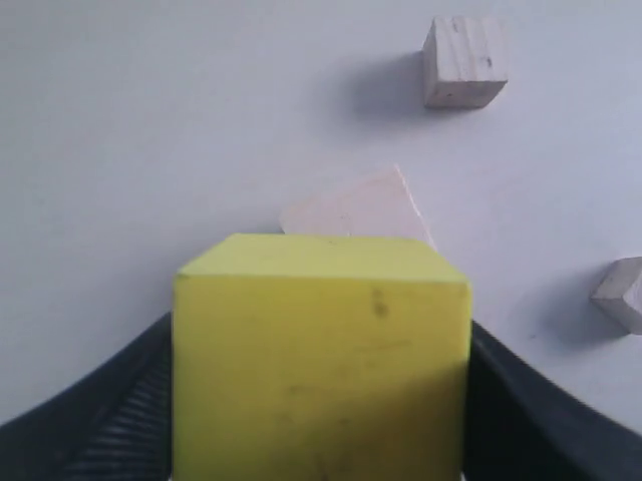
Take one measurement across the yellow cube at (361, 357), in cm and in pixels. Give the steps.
True size ≈ 5.9 cm
Edges: (175, 357), (467, 357)
Size in the image = 467 − 175 = 292 px
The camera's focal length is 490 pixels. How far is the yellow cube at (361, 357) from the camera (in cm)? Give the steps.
Distance from the camera = focal length × true size / size in the image = 490 × 5.9 / 292 = 9.9 cm
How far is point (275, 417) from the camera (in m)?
0.10
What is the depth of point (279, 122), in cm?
38.8
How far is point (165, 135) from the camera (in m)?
0.39
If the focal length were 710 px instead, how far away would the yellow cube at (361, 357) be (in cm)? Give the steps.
Distance from the camera = focal length × true size / size in the image = 710 × 5.9 / 292 = 14.3 cm
